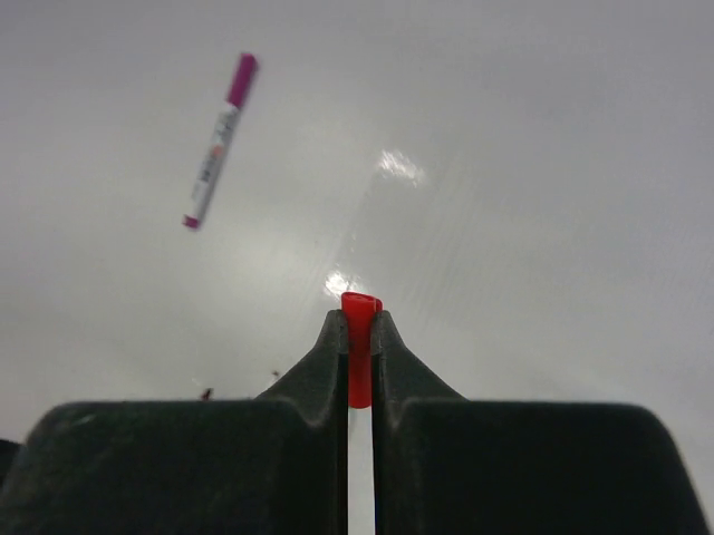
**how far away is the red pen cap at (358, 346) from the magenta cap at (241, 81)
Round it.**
28 centimeters

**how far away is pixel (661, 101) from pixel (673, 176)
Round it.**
5 centimeters

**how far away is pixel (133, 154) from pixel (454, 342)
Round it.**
29 centimeters

